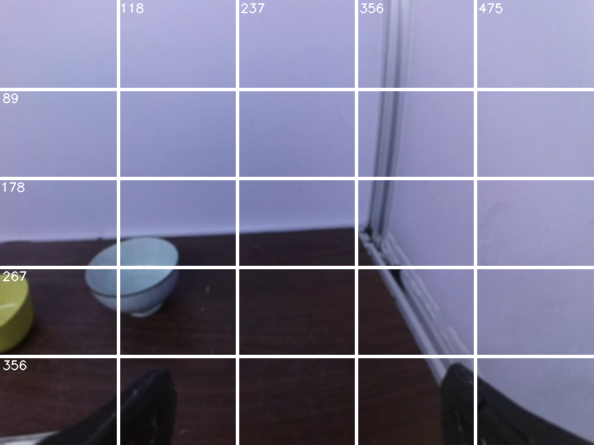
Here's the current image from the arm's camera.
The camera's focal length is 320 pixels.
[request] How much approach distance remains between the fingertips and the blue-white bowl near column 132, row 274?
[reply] 21.9 cm.
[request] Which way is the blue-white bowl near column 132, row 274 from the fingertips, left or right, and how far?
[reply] 20.5 cm to the left.
